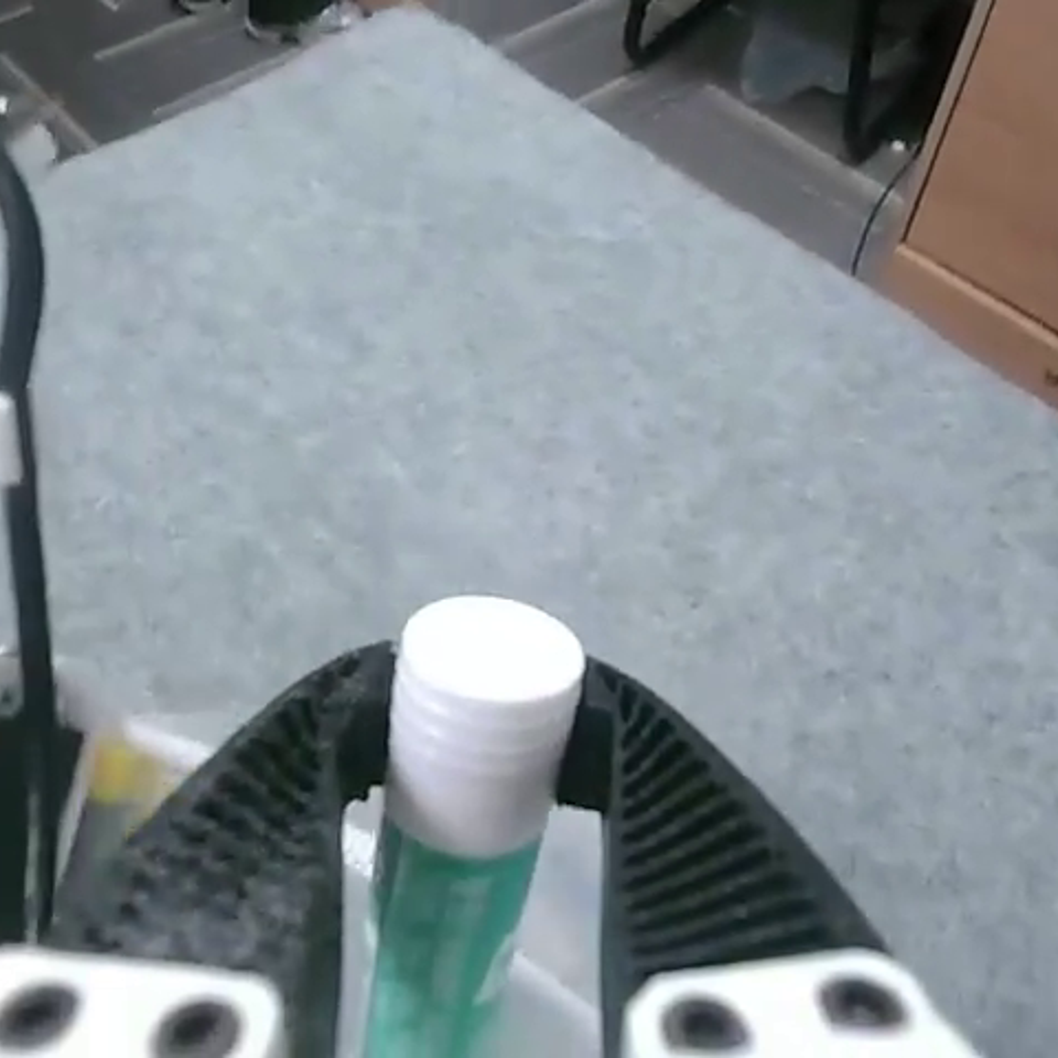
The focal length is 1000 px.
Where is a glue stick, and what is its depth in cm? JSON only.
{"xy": [488, 684], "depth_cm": 11.5}
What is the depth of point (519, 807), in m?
0.122
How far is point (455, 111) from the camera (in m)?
0.540
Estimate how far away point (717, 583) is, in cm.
39.3
